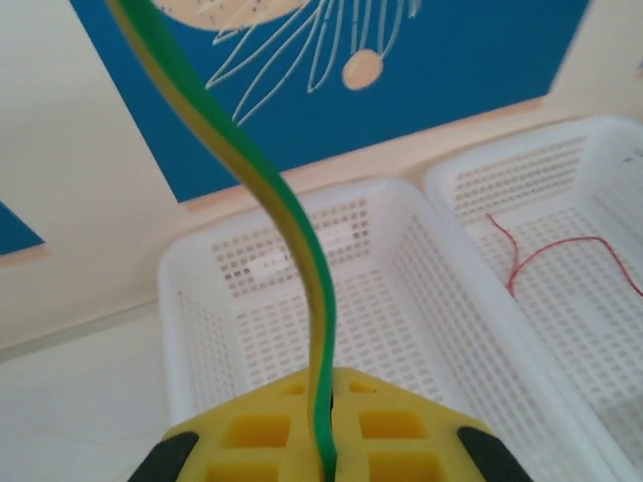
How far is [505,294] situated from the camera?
32.4cm

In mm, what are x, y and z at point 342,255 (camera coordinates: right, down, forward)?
(23, 17, 447)

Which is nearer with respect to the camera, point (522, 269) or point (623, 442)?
point (623, 442)

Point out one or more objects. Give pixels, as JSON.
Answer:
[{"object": "green-yellow wire", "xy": [286, 221]}]

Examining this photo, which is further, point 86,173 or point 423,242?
point 423,242

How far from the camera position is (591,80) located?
43.9cm

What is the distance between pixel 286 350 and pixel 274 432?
345mm

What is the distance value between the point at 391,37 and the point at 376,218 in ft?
0.58

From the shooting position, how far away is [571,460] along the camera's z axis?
0.26m

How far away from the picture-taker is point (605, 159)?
454 mm

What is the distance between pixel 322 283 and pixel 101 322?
1.557 ft

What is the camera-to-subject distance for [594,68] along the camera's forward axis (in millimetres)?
426

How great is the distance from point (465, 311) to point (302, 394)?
11.61 inches

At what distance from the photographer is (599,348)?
0.39m

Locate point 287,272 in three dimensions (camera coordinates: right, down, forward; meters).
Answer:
(-0.038, 0.036, 0.437)

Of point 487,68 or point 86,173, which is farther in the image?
point 487,68

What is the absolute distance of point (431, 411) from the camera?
7.0 centimetres

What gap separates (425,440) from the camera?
0.06 meters
